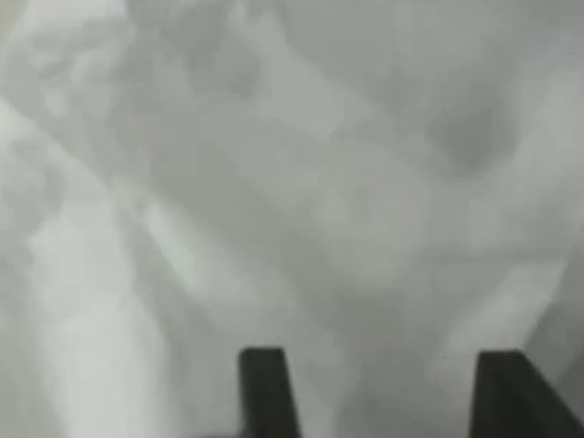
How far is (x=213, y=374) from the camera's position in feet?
0.614

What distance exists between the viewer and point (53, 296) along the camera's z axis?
183 mm

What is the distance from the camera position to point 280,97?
0.176 m

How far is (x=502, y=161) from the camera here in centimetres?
18.0

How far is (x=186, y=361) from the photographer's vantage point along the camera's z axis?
185 mm

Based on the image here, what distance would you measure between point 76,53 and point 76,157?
1.7 centimetres

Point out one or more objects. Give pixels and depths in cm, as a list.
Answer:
- napkin [381,60]: 17.5 cm

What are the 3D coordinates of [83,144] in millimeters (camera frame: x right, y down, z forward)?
(-35, -13, 175)

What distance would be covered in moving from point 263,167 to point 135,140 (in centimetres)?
2.2

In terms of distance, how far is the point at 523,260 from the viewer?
0.619ft

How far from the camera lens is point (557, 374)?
20.2cm

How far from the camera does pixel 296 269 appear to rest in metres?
0.186

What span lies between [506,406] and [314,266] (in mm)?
45

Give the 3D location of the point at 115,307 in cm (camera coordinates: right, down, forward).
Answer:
(-3.1, 1.6, 18.2)
